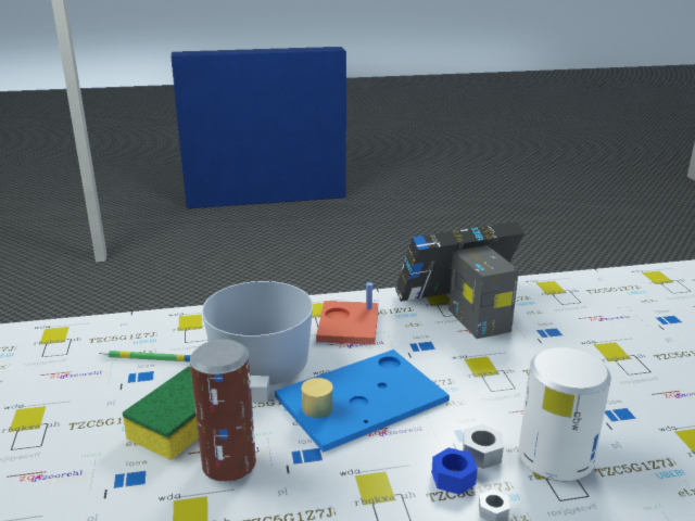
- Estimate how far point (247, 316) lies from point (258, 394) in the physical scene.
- 147 millimetres
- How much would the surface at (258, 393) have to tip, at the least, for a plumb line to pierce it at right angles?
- 90°
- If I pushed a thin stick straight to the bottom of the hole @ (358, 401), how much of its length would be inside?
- 4 millimetres
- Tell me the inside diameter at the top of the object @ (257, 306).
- 128 millimetres
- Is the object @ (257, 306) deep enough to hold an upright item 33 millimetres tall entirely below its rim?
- yes
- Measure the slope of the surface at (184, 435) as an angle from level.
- 89°
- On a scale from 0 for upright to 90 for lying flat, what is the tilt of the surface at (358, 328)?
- 90°
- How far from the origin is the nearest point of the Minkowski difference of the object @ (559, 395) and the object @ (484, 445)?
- 17 millimetres
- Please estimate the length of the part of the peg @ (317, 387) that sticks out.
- 28 millimetres
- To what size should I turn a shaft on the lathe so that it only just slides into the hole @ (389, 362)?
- 27 millimetres
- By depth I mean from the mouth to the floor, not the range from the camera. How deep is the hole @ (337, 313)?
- 6 millimetres
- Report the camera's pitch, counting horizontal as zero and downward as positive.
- 26°
